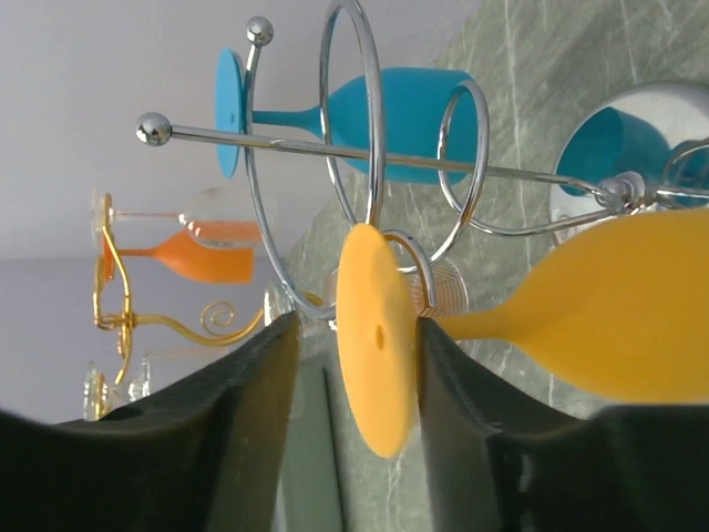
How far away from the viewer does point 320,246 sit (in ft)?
2.916

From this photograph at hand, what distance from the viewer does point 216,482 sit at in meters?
0.071

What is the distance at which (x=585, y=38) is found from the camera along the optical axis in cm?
36.0

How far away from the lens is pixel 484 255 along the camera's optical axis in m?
0.472

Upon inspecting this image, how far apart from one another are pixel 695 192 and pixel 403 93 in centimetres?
18.4

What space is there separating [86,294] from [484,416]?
1042 millimetres

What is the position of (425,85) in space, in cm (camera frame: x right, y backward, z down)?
(4.7, -31.4, -11.9)

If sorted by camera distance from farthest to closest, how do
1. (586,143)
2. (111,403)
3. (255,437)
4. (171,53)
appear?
1. (171,53)
2. (111,403)
3. (586,143)
4. (255,437)

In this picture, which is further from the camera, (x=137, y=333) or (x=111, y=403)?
(x=137, y=333)

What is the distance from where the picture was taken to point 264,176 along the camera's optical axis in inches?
30.13

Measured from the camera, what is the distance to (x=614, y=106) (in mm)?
318

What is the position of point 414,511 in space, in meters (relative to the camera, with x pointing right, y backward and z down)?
(0.077, -0.608, 0.312)

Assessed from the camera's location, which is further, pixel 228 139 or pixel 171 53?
pixel 171 53

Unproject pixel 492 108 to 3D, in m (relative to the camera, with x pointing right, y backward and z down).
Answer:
(0.134, -0.459, -0.153)

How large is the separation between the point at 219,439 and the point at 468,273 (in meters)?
0.447

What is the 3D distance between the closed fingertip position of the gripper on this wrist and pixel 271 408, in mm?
49

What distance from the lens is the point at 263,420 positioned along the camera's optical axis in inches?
3.85

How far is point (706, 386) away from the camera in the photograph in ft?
0.537

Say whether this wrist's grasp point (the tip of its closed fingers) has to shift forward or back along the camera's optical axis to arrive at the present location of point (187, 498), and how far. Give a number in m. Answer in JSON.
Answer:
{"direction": "back", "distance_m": 0.089}

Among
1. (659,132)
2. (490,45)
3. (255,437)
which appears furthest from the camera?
(490,45)

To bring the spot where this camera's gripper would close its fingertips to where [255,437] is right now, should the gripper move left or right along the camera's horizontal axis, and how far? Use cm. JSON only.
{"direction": "left", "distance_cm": 1.9}

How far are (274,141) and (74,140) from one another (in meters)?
0.521

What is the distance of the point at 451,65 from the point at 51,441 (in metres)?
0.548

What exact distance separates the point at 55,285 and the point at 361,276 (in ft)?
3.160

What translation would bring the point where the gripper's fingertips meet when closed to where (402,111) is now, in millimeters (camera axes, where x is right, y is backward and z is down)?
(31, -157, -117)

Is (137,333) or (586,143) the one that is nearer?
(586,143)

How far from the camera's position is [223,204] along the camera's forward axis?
0.541 metres
